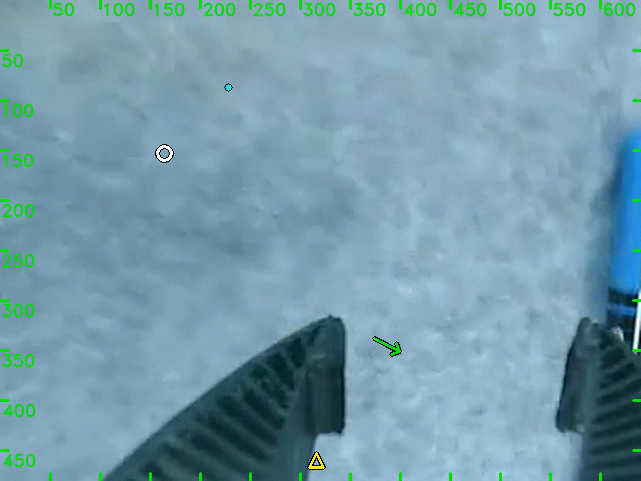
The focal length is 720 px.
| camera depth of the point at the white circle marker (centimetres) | 18.7 |
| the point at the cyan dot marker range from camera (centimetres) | 18.4 |
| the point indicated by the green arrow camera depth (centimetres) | 18.8 |
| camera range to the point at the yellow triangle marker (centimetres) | 19.4 |
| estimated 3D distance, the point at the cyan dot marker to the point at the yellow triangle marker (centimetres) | 9.9 |
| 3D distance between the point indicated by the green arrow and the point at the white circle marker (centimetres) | 7.9 |
